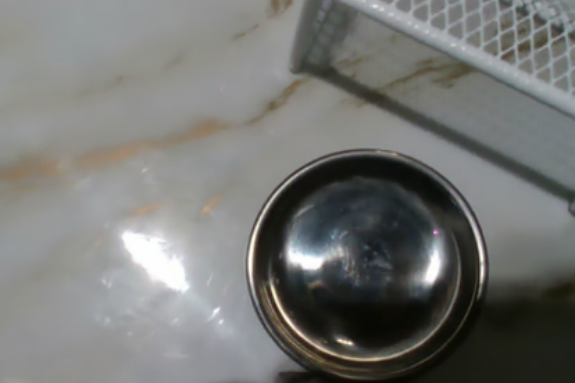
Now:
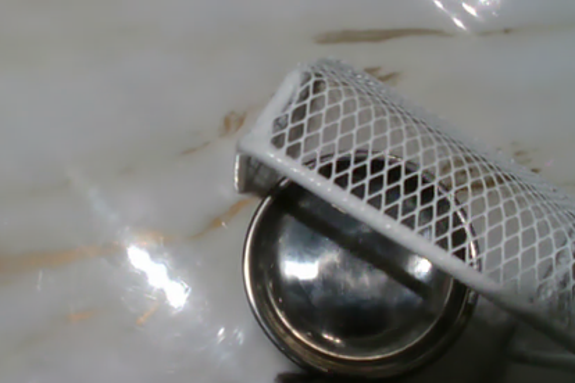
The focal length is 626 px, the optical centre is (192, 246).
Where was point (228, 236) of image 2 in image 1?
[284, 119]
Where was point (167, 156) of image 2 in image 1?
[215, 43]
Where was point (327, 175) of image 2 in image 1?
[398, 14]
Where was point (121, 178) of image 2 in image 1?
[170, 70]
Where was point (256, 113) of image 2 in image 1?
out of view
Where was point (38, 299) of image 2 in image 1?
[98, 198]
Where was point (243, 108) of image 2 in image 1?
out of view
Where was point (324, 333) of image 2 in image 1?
moved
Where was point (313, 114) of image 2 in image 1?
out of view
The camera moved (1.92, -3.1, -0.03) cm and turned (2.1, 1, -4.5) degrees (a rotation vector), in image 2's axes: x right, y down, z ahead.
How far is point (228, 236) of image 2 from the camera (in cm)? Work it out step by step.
Same point in image 1: (284, 119)
Lens distortion: small
Corrected for the turn = (284, 119) rotated by (-2.1, -1, 4.5) degrees = (281, 150)
Disparity in y = 150 - 236 = -86 px
Pixels from centre = 150 - 246 = -96 px
Depth = (focal length * move down - pixels from centre * move ahead) / disparity = (626 * (-3.1) - (-96) * (-0.03)) / (-86) = (-1940.6 - 2.88) / (-86) = -1943.48 / (-86) = 22.6 cm
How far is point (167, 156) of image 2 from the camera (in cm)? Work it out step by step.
Same point in image 1: (215, 43)
Lens distortion: small
Corrected for the turn = (215, 43) rotated by (-2.1, -1, 4.5) degrees = (219, 70)
Disparity in y = 70 - 156 = -86 px
Pixels from centre = 70 - 246 = -176 px
Depth = (focal length * move down - pixels from centre * move ahead) / disparity = (626 * (-3.1) - (-176) * (-0.03)) / (-86) = (-1940.6 - 5.28) / (-86) = -1945.88 / (-86) = 22.6 cm
